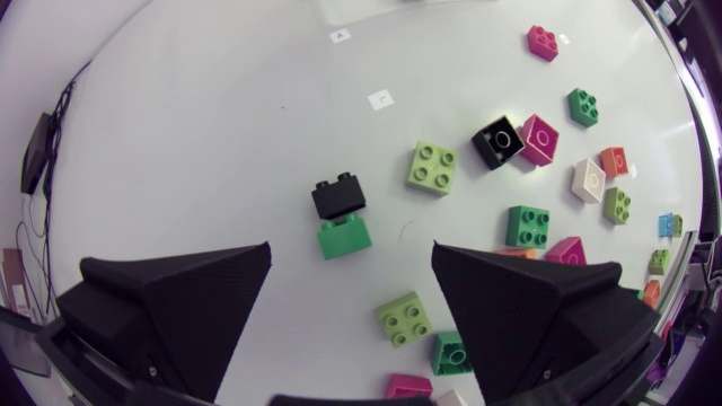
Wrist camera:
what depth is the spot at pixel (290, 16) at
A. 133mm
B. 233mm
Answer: B
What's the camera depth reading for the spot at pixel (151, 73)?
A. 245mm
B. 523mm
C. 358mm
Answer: A
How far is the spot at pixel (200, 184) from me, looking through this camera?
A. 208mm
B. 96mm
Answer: A
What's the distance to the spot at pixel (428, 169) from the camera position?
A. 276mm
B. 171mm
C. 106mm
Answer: B
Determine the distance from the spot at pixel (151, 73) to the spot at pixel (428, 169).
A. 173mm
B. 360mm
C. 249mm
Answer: B
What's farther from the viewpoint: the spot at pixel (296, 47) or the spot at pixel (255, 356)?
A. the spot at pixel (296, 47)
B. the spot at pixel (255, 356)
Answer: A
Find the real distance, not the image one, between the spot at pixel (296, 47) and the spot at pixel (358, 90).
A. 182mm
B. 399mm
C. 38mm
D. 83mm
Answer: D
